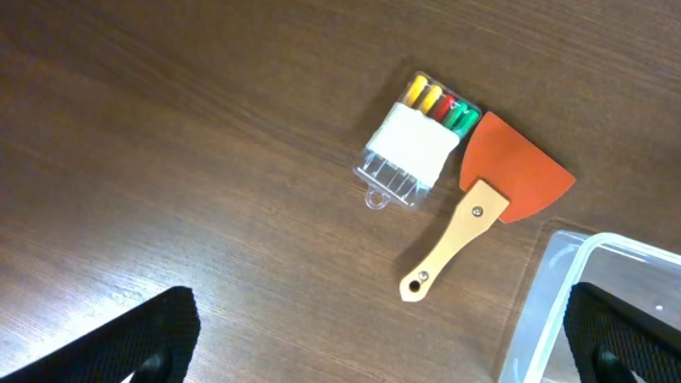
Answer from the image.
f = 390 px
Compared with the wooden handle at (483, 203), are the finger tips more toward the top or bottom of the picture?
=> Bottom.
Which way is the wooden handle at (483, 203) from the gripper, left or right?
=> Right.
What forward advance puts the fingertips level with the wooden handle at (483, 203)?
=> About 22.8 cm.
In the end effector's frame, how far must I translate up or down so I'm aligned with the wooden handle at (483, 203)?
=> 10.9 cm down.
